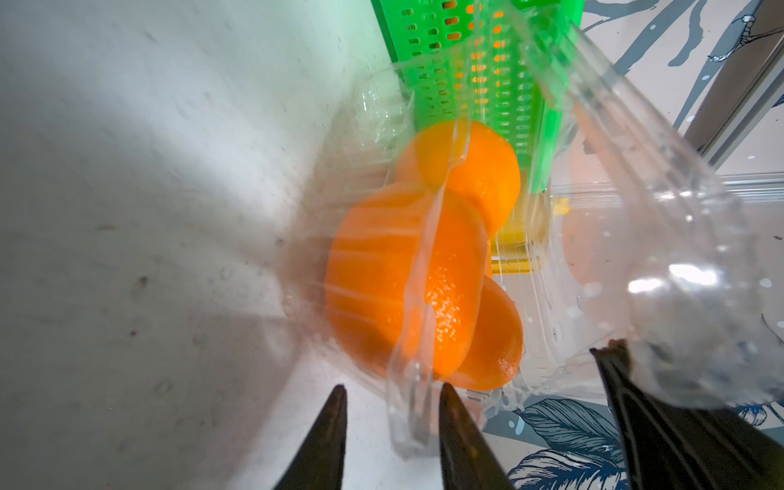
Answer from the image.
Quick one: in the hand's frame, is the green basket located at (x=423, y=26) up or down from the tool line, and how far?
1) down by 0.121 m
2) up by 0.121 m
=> 2
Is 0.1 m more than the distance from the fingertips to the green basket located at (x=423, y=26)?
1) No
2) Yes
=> 1
